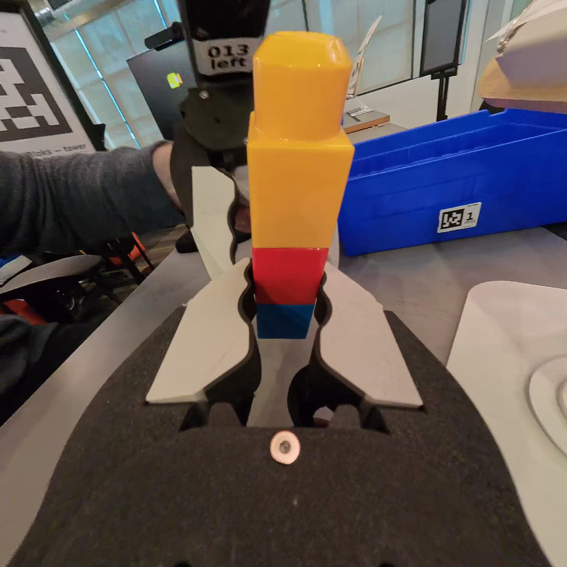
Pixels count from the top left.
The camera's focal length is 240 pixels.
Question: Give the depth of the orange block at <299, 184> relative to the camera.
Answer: 7.5 cm

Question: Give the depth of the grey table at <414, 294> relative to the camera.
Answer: 24.1 cm

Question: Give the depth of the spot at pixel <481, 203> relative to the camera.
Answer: 26.1 cm

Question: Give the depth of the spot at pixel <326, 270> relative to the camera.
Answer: 11.5 cm

